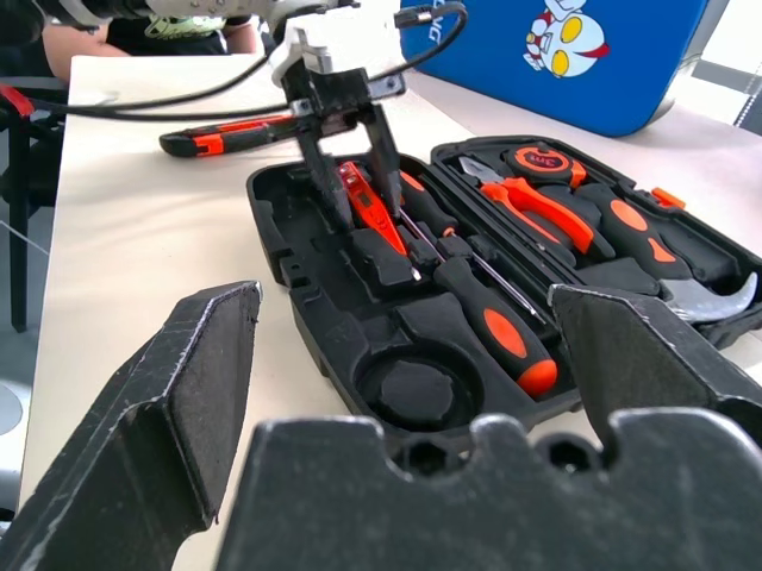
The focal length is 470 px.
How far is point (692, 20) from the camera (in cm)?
44.1
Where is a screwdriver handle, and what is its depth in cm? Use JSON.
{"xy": [508, 339], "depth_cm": 23.1}
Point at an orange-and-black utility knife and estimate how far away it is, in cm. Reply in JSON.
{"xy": [242, 136], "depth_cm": 42.2}
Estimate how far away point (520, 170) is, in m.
0.379
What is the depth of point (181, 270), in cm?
28.6
